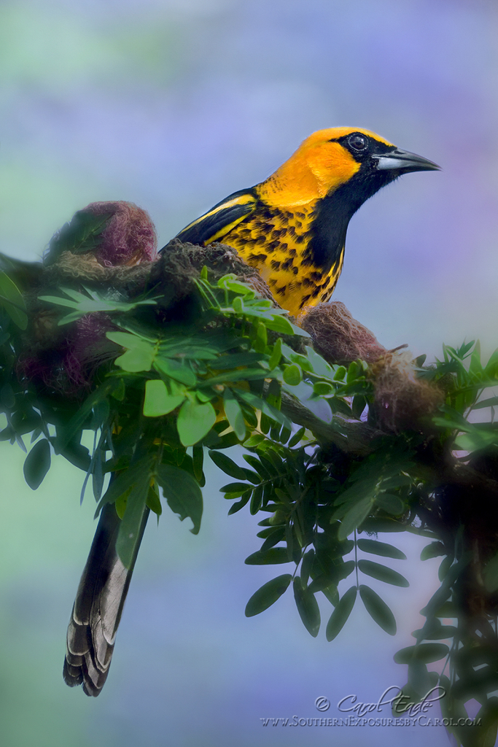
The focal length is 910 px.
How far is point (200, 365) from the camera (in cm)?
24.1
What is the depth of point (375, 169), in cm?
35.3
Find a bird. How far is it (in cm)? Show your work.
Location: (292, 275)
Edge pixels: (63, 674), (350, 131)
Size in pixels = √((350 − 63)² + (674 − 131)²) = 614 px
Physical size ≈ 22.5 cm
Depth = focal length × physical size / size in pixels = 910 × 22.5 / 614 = 33.3 cm
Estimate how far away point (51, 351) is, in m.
0.26
